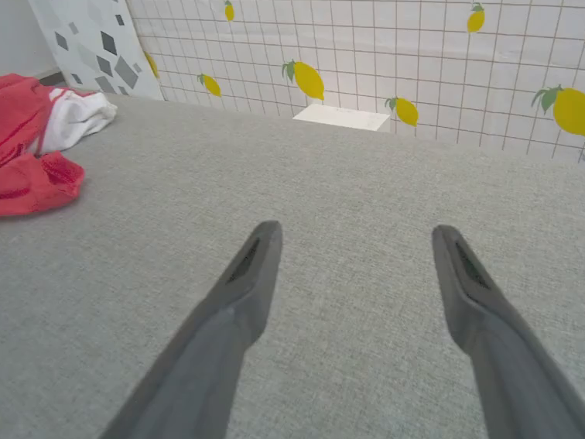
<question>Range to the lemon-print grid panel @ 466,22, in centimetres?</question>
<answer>It's about 64.9 cm away.</answer>
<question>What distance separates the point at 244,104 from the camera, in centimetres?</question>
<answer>I'd say 109.7 cm.</answer>
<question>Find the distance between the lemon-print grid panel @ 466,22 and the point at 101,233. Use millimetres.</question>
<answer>The distance is about 697 mm.</answer>
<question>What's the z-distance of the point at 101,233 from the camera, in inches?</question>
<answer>I'd say 10.5 in.</answer>
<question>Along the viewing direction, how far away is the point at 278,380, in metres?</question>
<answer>Around 0.166 m.</answer>
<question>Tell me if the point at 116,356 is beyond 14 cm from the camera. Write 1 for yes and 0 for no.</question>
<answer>1</answer>
